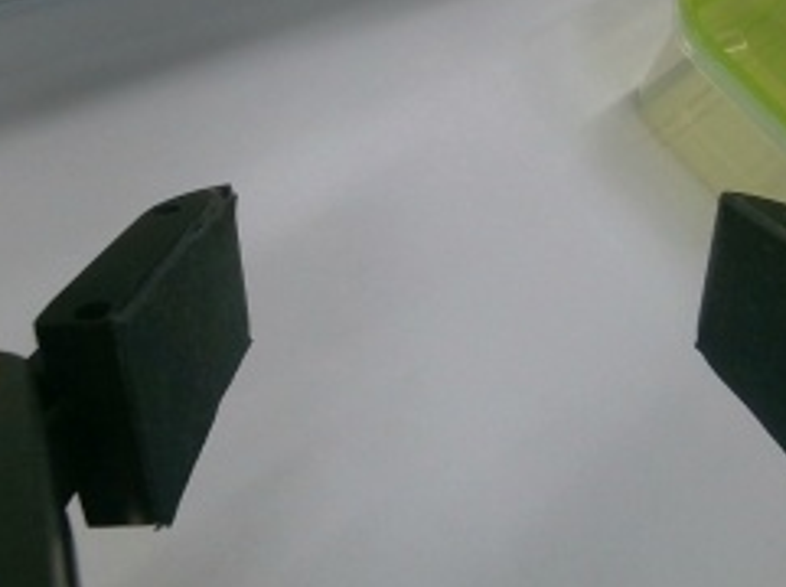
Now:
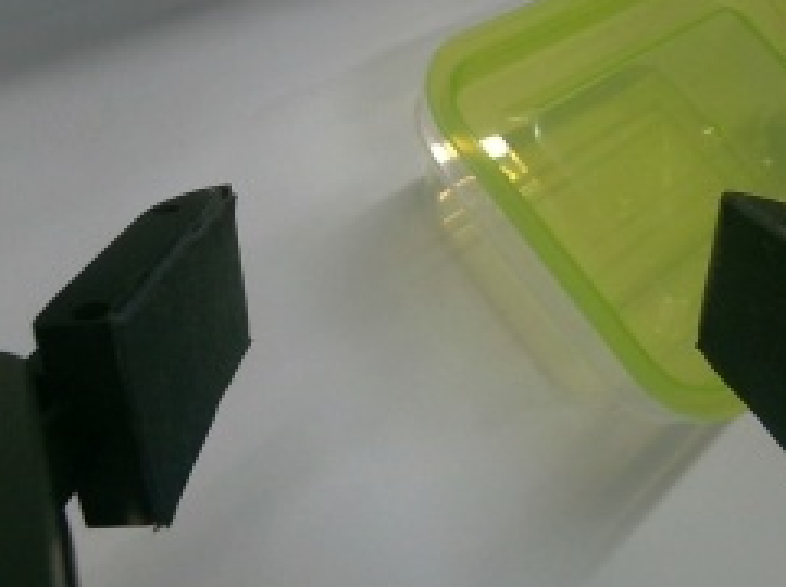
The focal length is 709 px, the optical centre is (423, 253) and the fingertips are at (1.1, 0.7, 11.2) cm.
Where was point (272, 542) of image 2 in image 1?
[281, 546]
